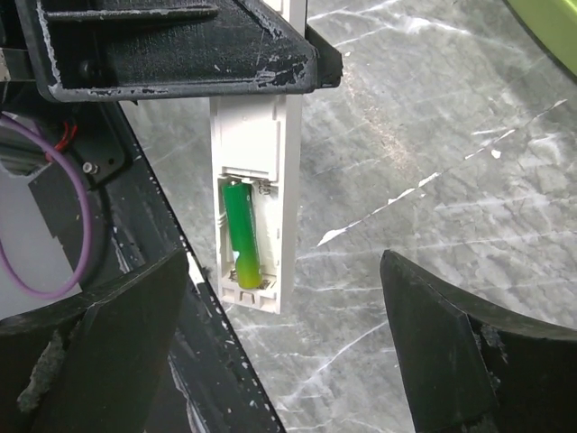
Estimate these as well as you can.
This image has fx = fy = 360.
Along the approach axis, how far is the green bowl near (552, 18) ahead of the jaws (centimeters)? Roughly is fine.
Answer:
The green bowl near (552, 18) is 15 centimeters ahead.
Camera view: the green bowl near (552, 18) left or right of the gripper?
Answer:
Confirmed: right.
